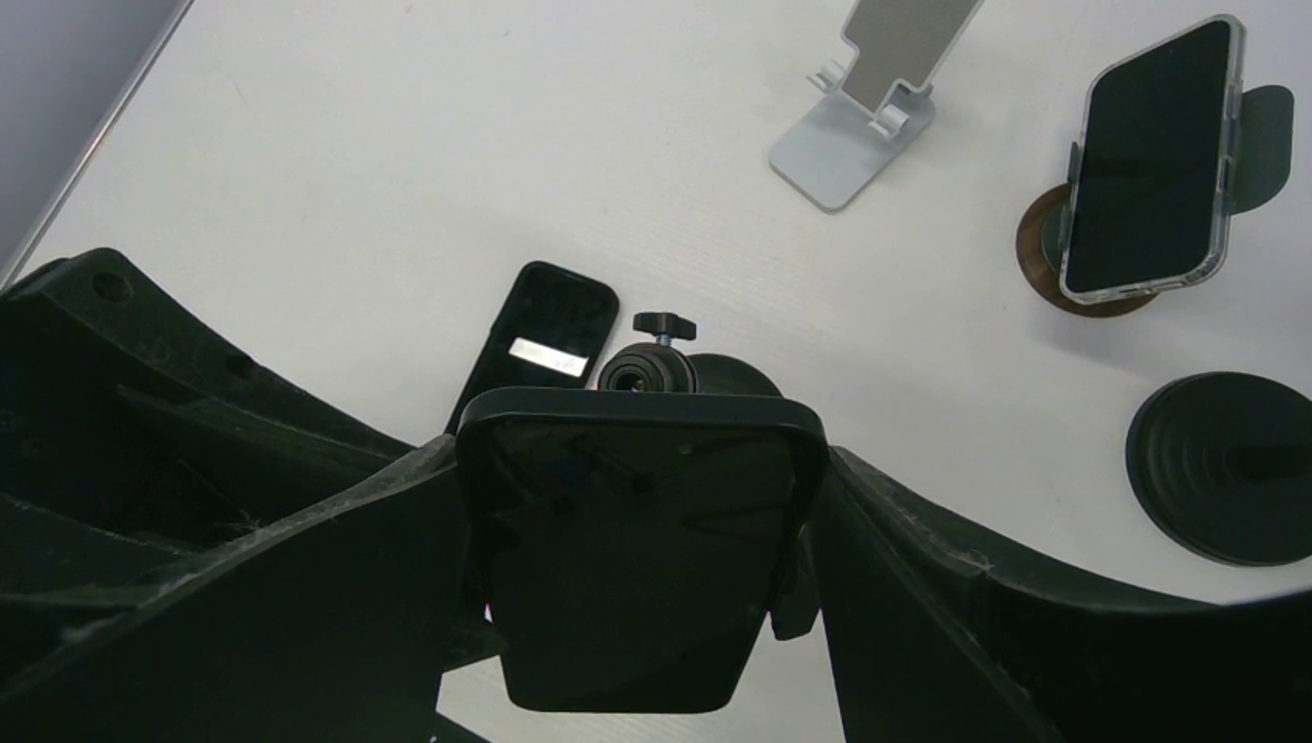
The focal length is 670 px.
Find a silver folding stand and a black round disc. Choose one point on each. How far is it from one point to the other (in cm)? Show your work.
Silver folding stand: at (871, 115), depth: about 42.3 cm
Black round disc: at (1218, 445), depth: about 38.5 cm
Difference across the image: about 28.1 cm
Depth difference = 42.3 - 38.5 = 3.8 cm
Distance = sqrt(difference across the image^2 + depth difference^2) = sqrt(28.1^2 + 3.8^2) = 28.4 cm
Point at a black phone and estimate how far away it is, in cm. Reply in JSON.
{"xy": [639, 494], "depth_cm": 13.1}
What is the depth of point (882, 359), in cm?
43.4
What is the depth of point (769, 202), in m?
0.467
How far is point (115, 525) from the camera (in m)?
0.147
